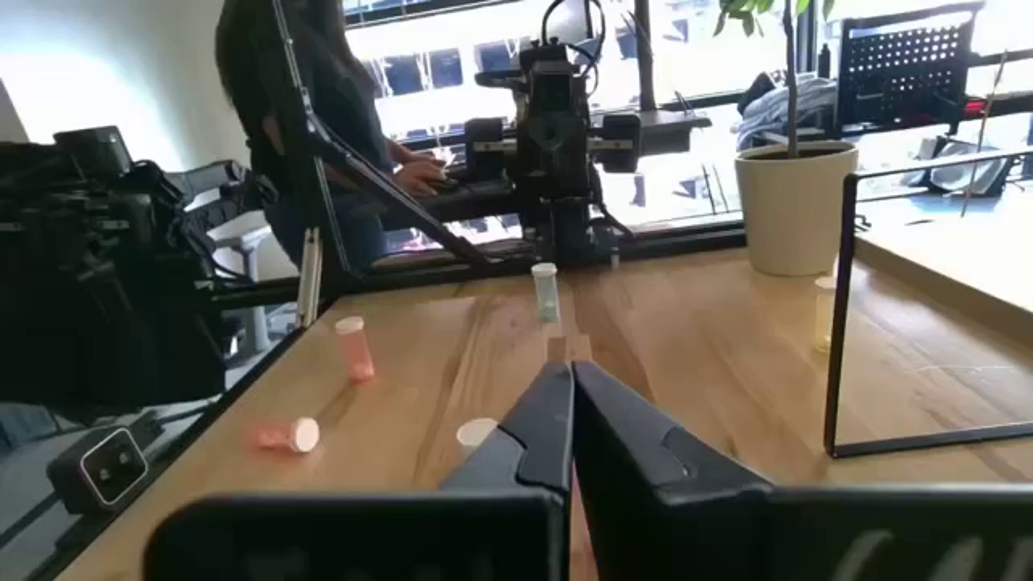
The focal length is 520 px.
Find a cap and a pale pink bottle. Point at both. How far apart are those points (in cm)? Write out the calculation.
Cap: at (543, 268), depth ≈ 58.4 cm
Pale pink bottle: at (349, 328), depth ≈ 50.6 cm
Offset in the image plane ≈ 19.9 cm
Depth offset = 58.4 − 50.6 = 7.8 cm
Straight-line distance = √(offset in the image plane² + depth offset²) = √(19.9² + 7.8²) = 21.4 cm
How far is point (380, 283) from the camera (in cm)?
78.3
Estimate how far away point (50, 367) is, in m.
1.295
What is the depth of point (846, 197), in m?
0.279
